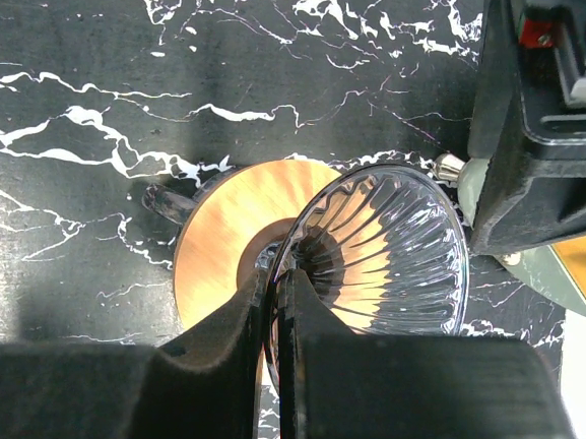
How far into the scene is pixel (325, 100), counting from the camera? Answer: The camera is 32.3 centimeters from pixel (325, 100).
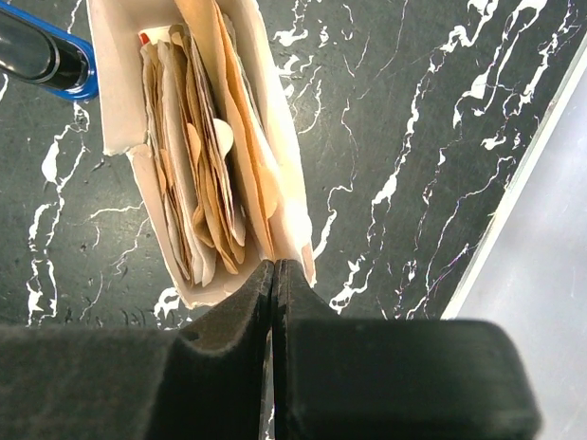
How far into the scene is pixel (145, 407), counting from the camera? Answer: The camera is 3.0 centimeters from pixel (145, 407).
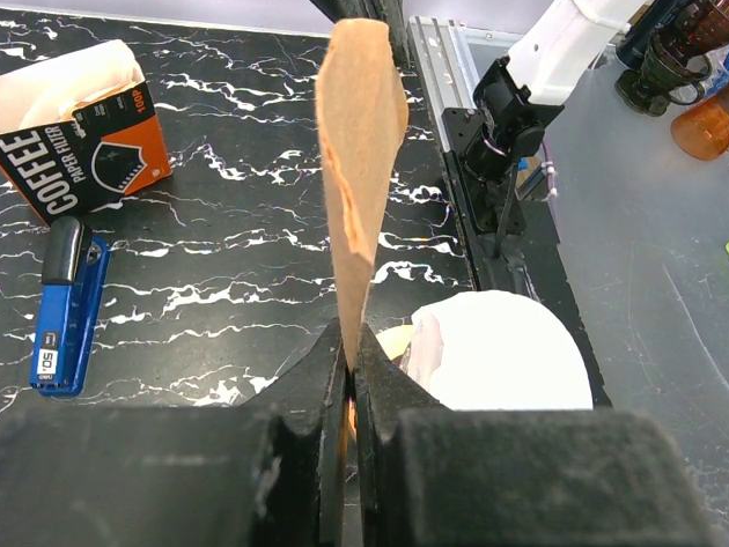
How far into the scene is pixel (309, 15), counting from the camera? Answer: The camera is 64.2 centimeters from pixel (309, 15).
